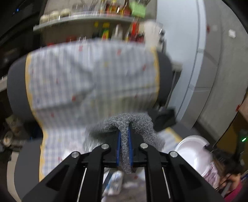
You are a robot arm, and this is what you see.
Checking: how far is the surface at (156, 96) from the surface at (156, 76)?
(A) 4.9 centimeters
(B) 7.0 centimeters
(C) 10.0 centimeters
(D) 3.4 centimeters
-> C
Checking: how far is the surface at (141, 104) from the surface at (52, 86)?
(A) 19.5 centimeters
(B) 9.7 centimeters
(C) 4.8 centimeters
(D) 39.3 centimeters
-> D
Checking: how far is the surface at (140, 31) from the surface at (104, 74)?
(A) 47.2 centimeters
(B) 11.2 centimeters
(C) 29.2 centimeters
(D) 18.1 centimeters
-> A
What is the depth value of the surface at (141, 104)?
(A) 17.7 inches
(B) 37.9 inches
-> A
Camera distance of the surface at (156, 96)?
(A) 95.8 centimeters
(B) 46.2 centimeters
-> B
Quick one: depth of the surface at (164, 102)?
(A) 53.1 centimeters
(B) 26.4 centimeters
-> A
